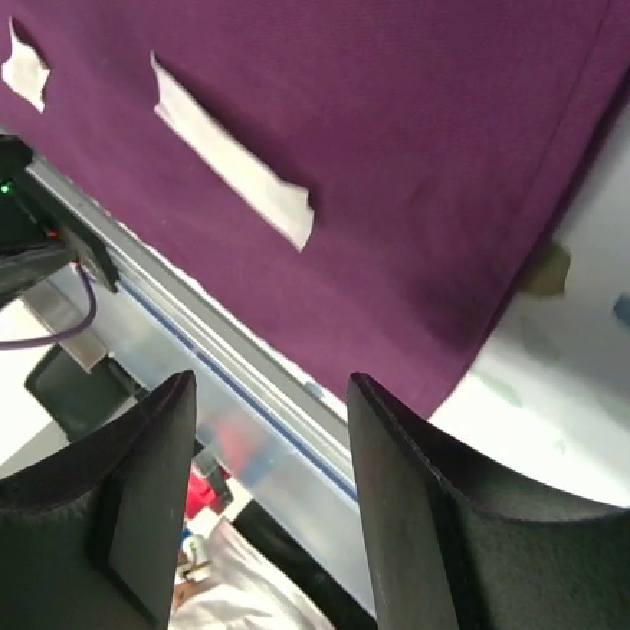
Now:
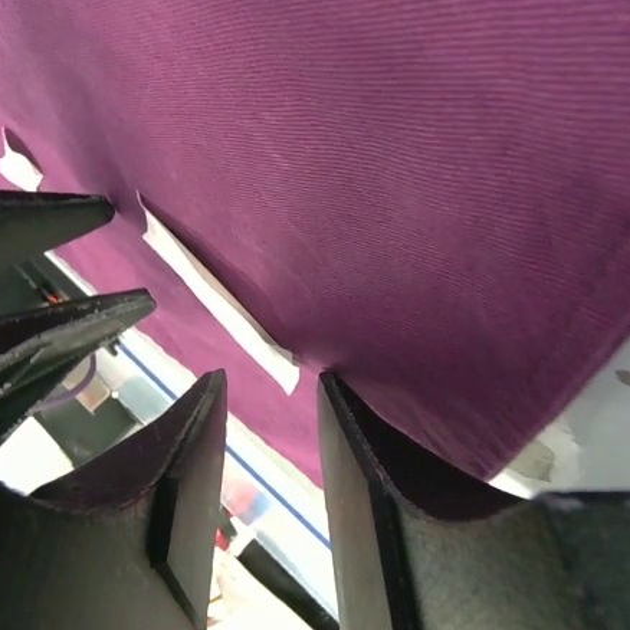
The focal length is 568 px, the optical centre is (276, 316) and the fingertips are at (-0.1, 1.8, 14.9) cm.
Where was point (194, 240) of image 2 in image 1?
[210, 97]
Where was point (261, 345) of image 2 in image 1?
[275, 198]
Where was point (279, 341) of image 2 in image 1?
[294, 181]
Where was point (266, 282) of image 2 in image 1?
[285, 124]
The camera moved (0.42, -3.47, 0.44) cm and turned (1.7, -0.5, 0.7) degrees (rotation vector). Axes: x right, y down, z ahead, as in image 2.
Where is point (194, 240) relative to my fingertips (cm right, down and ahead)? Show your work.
Same point in image 1: (210, 97)
Lens distortion: small
Without the rotation = (210, 97) rotated by (-1.7, 0.5, -0.7) degrees = (213, 117)
Disparity in y = 117 − 240 = -123 px
Pixels from centre = 117 − 316 = -199 px
Depth = (focal length × move down − pixels from centre × move ahead) / disparity = (568 × (-3.47) − (-199) × 0.44) / (-123) = (-1970.96 − (-87.56)) / (-123) = -1883.4 / (-123) = 15.3 cm
Right of the camera = (x − centre x) × depth / focal length = (194 − 276) × 15.3 / 568 = -2.2 cm
Down from the camera = (y − centre y) × depth / focal length = (240 − 316) × 15.3 / 568 = -2.0 cm
From the fingertips = (right, down, depth) − fingertips = (-2.2, -2.0, 15.3) − (-0.1, 1.8, 14.9) = (-2.1, -3.8, 0.4) cm
Between the fingers? no
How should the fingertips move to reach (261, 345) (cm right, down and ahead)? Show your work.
Same point in image 1: (275, 198)
Lens distortion: small
Without the rotation = (275, 198) rotated by (-1.7, 0.5, -0.7) degrees = (279, 215)
Disparity in y = 215 − 345 = -130 px
Pixels from centre = 215 − 316 = -101 px
Depth = (focal length × move down − pixels from centre × move ahead) / disparity = (568 × (-3.47) − (-101) × 0.44) / (-130) = (-1970.96 − (-44.44)) / (-130) = -1926.52 / (-130) = 14.8 cm
Right of the camera = (x − centre x) × depth / focal length = (261 − 276) × 14.8 / 568 = -0.4 cm
Down from the camera = (y − centre y) × depth / focal length = (345 − 316) × 14.8 / 568 = 0.8 cm
From the fingertips = (right, down, depth) − fingertips = (-0.4, 0.8, 14.8) − (-0.1, 1.8, 14.9) = (-0.3, -1.0, -0.1) cm
Between the fingers? maybe
